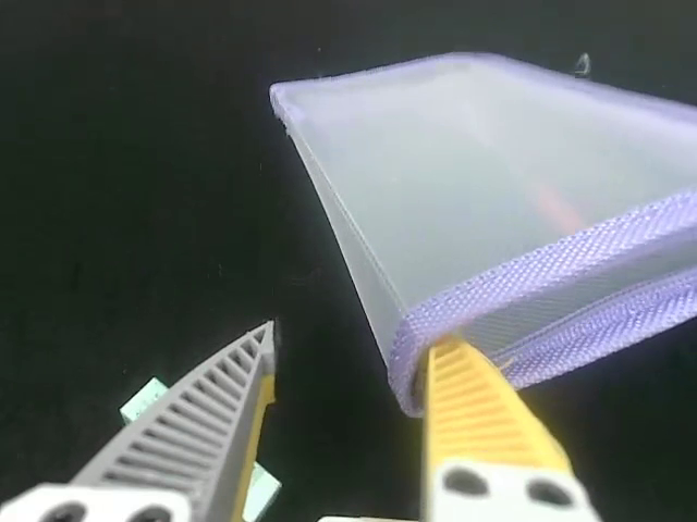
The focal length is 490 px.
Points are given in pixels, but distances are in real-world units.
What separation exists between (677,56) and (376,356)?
1.211ft

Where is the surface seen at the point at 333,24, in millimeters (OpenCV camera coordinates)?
(-2, -169, 364)

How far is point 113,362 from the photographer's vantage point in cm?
20.1

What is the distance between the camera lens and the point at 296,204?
26.1 cm

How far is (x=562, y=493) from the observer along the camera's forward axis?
0.243 ft

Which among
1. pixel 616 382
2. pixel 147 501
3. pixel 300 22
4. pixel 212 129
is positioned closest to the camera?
pixel 147 501

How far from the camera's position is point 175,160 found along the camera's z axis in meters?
0.269

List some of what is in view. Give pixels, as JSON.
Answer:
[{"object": "pouch", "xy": [490, 185]}]

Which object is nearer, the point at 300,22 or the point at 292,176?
the point at 292,176

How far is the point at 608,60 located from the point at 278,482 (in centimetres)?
37.6

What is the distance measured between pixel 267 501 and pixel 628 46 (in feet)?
1.374

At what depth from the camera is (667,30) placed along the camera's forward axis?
41.4cm

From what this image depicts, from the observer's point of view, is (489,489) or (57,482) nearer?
(489,489)

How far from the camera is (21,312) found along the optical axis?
0.683ft

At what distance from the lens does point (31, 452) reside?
178 millimetres

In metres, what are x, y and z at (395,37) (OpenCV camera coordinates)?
(0.043, -0.159, 0.363)

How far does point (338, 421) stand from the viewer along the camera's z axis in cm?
19.9

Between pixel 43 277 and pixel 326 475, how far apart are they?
14.9 centimetres
